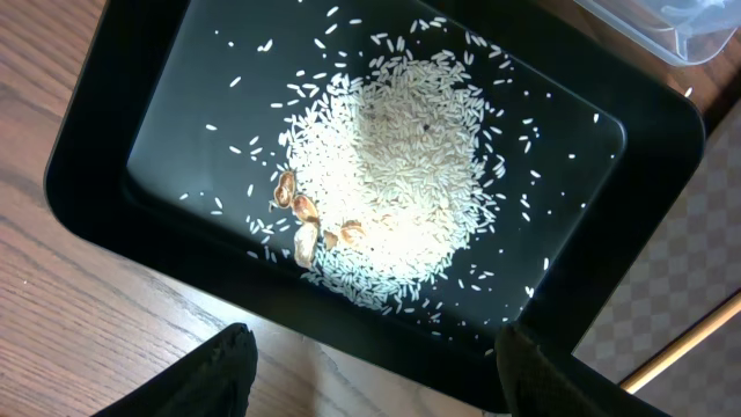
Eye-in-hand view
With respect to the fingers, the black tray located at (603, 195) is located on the right.
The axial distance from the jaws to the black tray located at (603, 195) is 13.1 centimetres.
